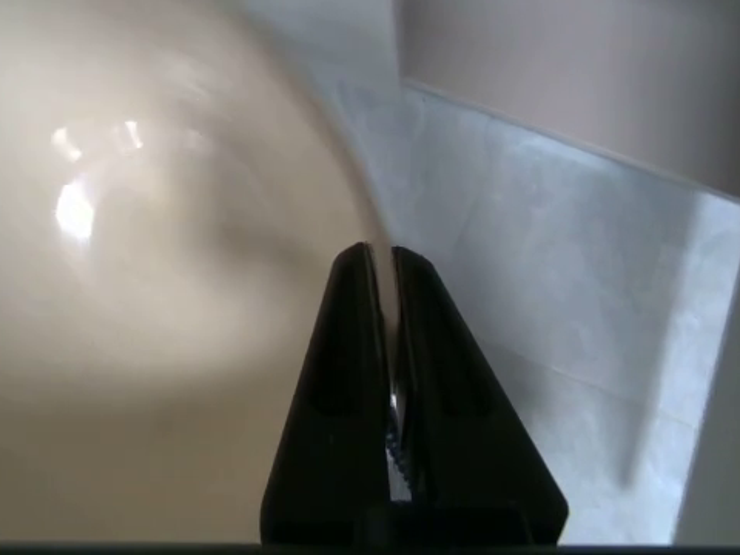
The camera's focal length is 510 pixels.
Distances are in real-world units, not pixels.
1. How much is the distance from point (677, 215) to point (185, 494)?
65.3cm.
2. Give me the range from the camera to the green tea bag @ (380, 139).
Not visible.
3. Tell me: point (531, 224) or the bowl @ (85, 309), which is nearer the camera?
The bowl @ (85, 309).
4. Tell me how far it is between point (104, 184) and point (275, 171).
5.9cm.
